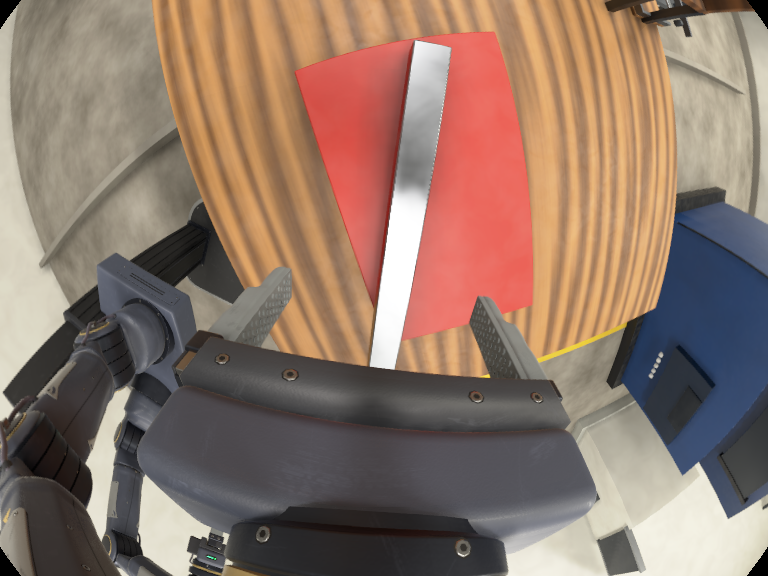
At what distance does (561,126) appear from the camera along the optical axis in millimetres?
342

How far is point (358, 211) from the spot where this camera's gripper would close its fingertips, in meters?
0.159

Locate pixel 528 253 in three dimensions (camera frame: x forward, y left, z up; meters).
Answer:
(0.324, -0.186, 0.044)

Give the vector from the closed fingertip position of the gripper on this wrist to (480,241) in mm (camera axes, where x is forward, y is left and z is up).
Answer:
(151, -115, 60)

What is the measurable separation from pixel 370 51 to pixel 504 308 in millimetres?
357

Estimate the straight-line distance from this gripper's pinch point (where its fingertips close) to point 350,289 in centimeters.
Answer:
31.9

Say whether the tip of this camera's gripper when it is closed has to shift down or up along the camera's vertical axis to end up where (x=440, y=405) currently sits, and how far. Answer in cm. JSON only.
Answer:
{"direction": "down", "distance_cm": 2.5}

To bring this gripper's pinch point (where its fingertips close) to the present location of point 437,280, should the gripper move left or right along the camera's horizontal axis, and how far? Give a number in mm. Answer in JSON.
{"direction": "right", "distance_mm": 66}

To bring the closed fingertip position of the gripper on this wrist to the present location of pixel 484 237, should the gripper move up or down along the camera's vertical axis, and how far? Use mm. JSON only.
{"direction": "up", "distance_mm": 65}

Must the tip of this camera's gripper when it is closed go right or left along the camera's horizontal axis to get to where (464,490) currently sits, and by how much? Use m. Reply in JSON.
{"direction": "right", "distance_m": 0.016}

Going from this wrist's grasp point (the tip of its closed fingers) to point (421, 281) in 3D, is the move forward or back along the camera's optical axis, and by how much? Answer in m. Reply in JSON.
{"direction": "forward", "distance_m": 0.175}

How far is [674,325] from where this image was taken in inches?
47.43

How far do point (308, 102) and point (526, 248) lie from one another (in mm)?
305

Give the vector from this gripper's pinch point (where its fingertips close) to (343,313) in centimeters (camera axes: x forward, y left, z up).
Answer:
(33.7, 7.3, -4.1)

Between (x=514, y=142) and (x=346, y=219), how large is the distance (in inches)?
8.22

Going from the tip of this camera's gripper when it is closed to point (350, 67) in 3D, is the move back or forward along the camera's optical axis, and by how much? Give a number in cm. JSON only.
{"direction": "forward", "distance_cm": 5.3}

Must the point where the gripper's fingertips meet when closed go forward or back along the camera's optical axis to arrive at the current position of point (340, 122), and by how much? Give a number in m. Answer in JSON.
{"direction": "forward", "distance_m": 0.082}

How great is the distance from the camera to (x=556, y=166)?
0.377 metres

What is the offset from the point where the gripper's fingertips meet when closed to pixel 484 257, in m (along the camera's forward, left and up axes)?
(0.162, -0.123, 0.042)

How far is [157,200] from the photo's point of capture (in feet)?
3.773
